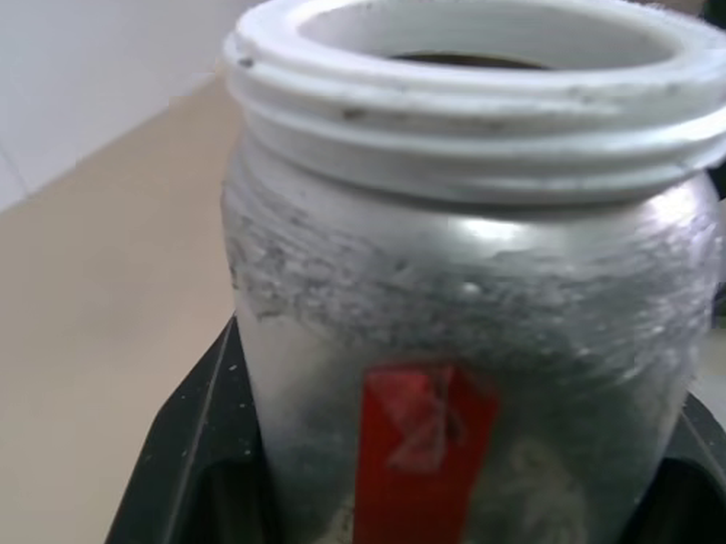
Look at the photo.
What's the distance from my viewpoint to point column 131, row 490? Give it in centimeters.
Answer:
5.7
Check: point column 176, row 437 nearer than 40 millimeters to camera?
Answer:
no
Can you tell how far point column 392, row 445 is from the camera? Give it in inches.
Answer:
2.3
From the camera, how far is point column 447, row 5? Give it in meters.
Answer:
0.064
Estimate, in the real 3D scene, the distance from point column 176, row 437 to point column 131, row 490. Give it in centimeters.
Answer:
0.7
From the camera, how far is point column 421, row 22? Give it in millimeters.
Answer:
65
